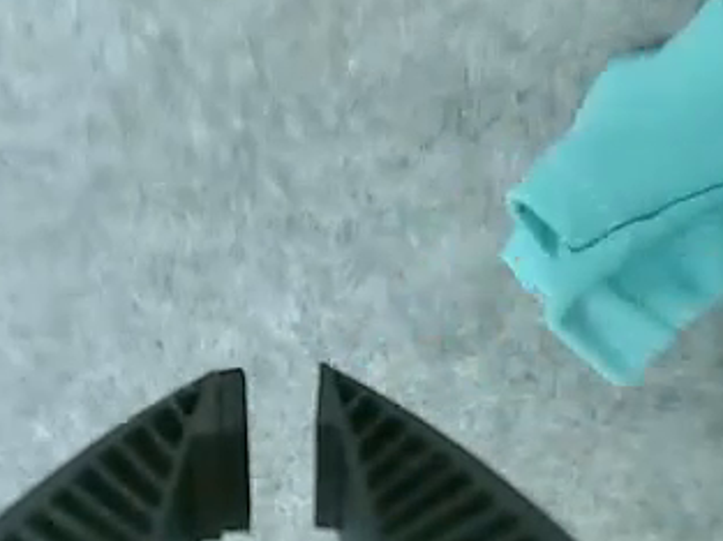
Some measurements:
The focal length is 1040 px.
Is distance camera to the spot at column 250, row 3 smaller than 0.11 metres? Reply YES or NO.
NO

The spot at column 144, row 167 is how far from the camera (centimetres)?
28.5 centimetres

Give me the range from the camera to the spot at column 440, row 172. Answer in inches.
10.2 inches

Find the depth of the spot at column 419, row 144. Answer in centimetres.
26.0 centimetres

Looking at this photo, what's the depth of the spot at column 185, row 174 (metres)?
0.281 metres

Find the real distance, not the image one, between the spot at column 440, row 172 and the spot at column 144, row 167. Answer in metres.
0.084 metres

